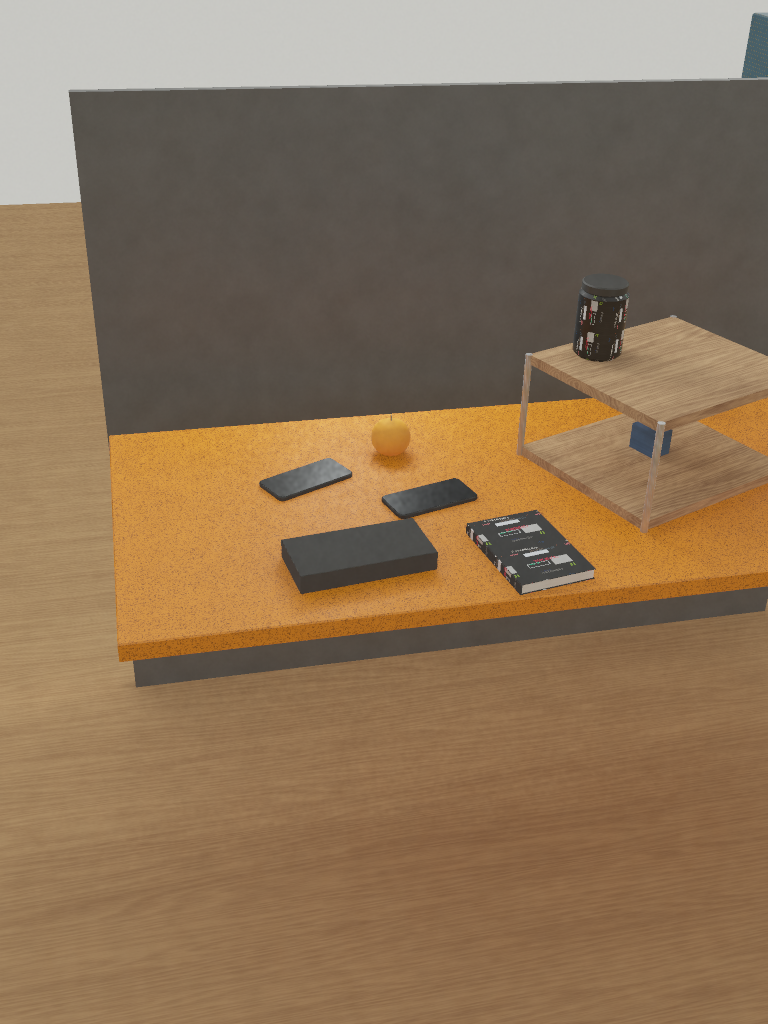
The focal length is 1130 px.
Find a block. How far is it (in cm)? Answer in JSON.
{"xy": [646, 439], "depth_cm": 191.4}
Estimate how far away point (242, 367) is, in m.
2.220
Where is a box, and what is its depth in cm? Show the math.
Position in the image: (358, 555)
Opposite edges: (287, 567), (431, 543)
Size in pixels = √((431 − 287)² + (567 − 543)²) = 146 px
Physical size ≈ 21.1 cm
Depth = focal length × physical size / size in pixels = 1130 × 21.1 / 146 = 163.3 cm
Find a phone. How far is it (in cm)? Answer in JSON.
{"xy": [305, 479], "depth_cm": 184.3}
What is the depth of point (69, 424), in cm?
367.3
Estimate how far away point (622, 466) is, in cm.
189.0
